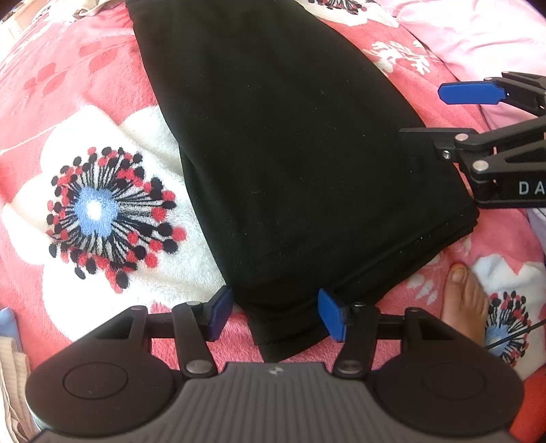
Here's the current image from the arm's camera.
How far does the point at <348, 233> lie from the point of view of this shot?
15.8 centimetres
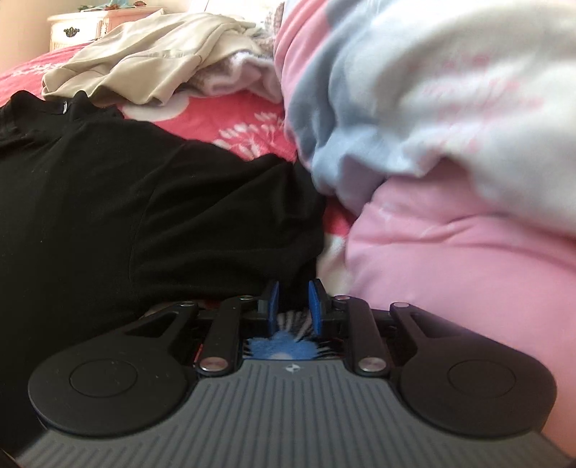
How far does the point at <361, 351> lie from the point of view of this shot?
6.4 centimetres
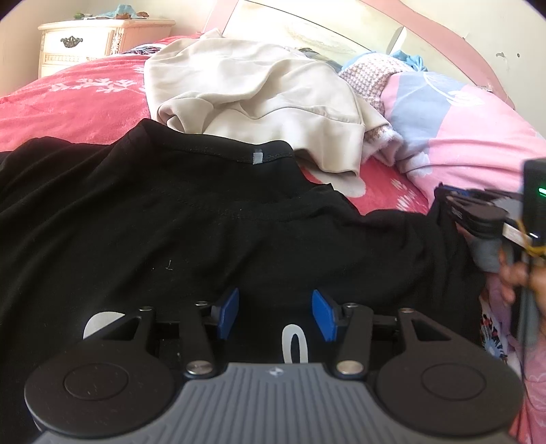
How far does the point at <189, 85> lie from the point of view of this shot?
32.0 centimetres
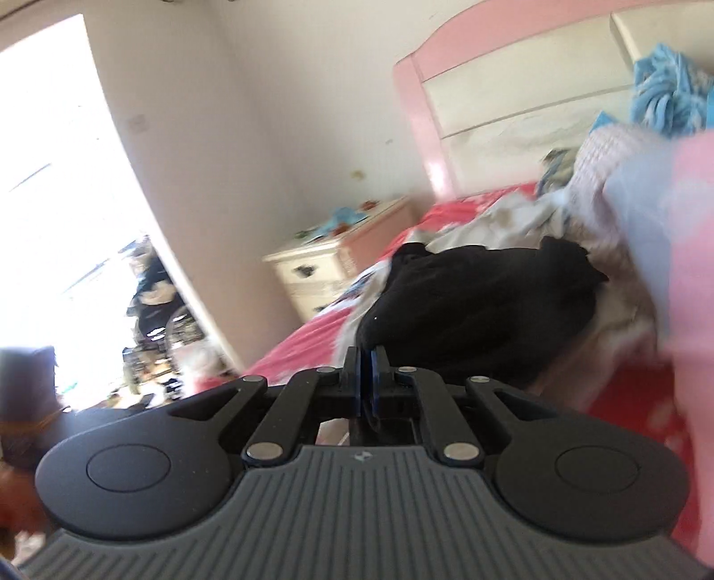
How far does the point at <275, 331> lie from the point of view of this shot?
159.4 centimetres
